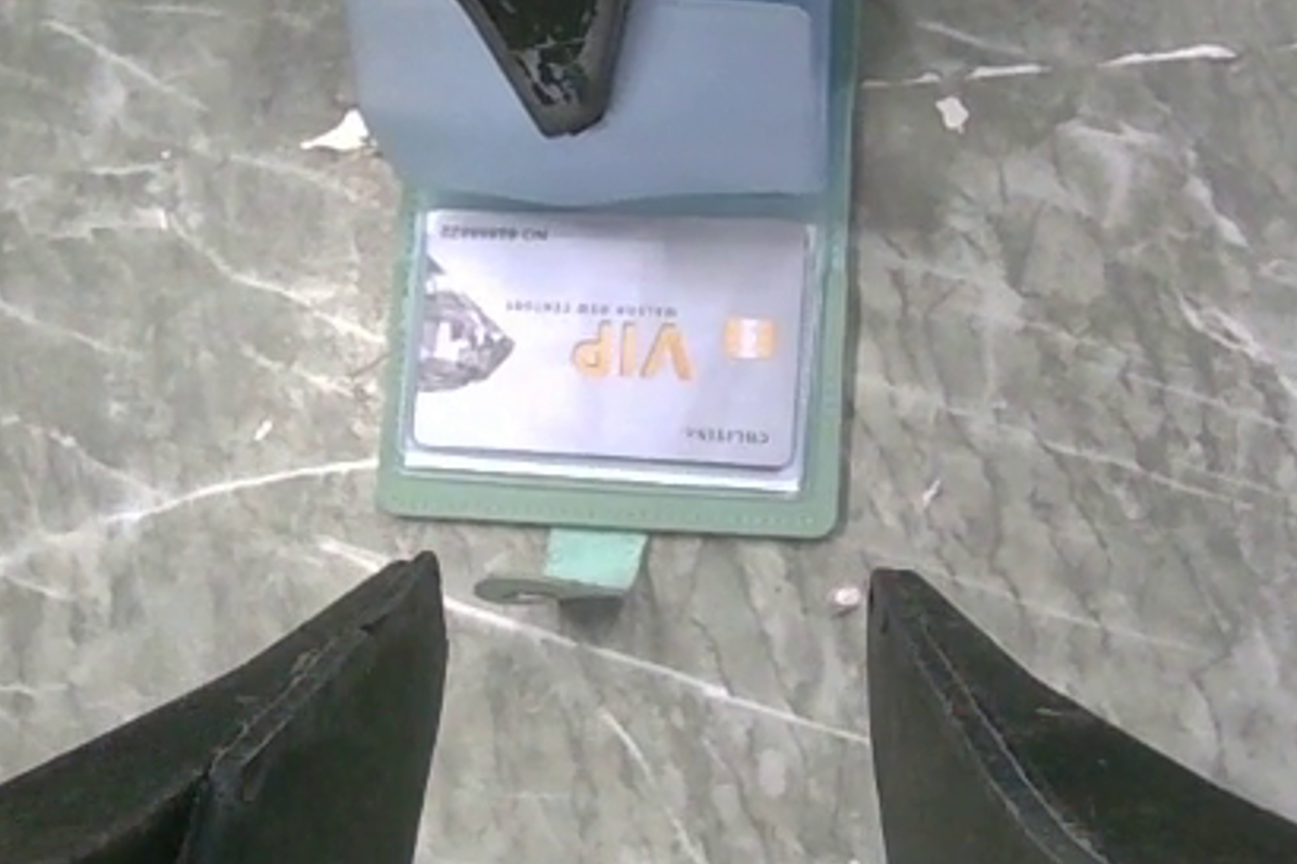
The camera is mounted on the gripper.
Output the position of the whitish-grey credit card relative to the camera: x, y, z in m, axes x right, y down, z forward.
(-0.020, -0.024, 0.312)

